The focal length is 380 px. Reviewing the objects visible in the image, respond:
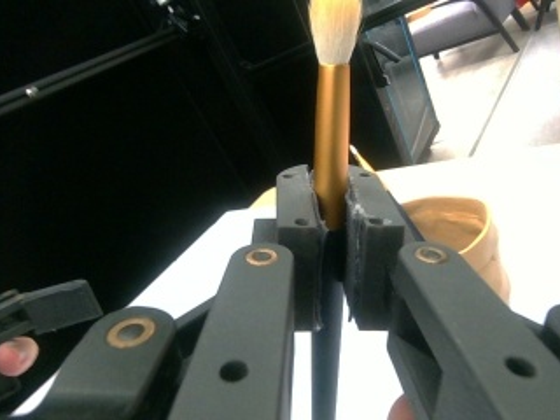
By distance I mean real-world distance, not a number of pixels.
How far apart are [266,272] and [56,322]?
0.210 m

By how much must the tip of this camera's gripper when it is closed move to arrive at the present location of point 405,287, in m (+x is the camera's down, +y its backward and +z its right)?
(0.008, 0.041, 0.010)

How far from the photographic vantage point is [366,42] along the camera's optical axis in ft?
4.591

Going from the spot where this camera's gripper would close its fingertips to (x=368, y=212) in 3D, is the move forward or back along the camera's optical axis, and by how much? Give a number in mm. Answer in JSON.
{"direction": "back", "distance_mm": 26}

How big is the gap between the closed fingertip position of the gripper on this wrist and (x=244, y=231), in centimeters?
42.9

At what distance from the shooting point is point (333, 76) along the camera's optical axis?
100mm

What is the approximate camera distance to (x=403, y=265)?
0.072m

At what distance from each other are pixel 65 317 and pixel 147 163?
43.75 inches

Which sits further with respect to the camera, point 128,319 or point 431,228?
point 431,228

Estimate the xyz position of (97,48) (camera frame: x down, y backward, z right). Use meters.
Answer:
(-0.494, -1.178, -0.556)

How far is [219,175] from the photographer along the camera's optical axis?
1482 mm

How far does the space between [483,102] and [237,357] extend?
2652 mm

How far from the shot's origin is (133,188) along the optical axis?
4.062 ft

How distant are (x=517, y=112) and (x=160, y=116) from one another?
1.810 meters

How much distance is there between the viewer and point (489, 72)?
8.723 ft

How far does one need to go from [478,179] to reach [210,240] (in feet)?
1.191

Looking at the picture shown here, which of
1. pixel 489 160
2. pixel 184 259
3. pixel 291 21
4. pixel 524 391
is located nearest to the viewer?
pixel 524 391

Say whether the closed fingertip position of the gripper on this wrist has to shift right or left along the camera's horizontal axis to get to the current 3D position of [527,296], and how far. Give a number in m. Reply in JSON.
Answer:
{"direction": "right", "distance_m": 0.150}

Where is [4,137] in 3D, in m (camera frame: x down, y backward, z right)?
(-0.186, -0.998, -0.704)

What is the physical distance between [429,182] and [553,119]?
5.731 feet

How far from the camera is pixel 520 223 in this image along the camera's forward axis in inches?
11.82

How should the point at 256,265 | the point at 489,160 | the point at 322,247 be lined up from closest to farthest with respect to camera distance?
the point at 256,265
the point at 322,247
the point at 489,160

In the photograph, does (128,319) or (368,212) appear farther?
(368,212)

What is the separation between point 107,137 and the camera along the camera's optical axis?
118.5 centimetres

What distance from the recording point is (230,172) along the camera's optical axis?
151.3 centimetres

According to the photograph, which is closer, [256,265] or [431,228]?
[256,265]

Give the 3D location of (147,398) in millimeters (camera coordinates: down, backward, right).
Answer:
(25, -51, -17)
